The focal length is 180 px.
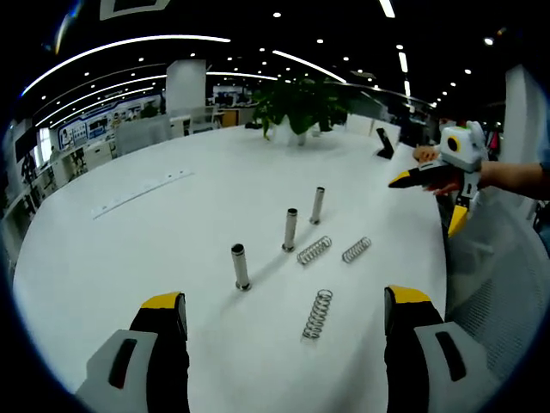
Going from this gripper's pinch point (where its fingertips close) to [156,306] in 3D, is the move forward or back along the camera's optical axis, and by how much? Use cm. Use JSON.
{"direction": "back", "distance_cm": 4.4}

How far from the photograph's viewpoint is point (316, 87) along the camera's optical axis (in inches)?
20.71

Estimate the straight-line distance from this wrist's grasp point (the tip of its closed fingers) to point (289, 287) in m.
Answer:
0.076

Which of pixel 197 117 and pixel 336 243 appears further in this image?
pixel 197 117

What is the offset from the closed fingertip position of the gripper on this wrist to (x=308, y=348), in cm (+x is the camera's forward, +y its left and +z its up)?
(1.3, -1.9, -6.5)

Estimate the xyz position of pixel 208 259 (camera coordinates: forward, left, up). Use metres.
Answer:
(0.210, 0.093, -0.062)

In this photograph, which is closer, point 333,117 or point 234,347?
point 234,347

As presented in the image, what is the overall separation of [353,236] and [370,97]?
6.051m

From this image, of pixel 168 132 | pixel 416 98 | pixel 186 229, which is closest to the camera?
pixel 186 229

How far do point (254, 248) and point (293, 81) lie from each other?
1.989ft

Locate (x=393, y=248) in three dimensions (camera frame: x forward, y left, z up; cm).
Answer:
(24.4, -17.1, -6.0)

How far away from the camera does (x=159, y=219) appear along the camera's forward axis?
26.3cm

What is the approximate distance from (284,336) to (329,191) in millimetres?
308

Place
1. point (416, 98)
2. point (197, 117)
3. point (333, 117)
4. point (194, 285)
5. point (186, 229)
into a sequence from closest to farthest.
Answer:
point (194, 285) < point (186, 229) < point (333, 117) < point (197, 117) < point (416, 98)

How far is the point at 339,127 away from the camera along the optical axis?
4.968 feet

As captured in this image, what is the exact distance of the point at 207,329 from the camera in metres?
0.135

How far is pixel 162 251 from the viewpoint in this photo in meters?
0.208

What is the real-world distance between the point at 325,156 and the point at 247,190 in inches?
14.49

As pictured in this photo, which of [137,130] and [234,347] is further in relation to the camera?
[137,130]

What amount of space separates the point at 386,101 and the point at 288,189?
5.979m

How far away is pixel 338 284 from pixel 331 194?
0.220 meters

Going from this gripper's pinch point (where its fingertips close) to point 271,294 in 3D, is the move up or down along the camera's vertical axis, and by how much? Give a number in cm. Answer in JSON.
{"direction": "down", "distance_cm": 3.1}

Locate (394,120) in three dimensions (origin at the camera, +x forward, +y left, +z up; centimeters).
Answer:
(396.4, -312.1, 250.0)

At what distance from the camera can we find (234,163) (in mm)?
495

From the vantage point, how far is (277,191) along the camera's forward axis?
1.213ft

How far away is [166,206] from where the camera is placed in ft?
0.975

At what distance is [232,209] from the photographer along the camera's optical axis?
1.003 ft
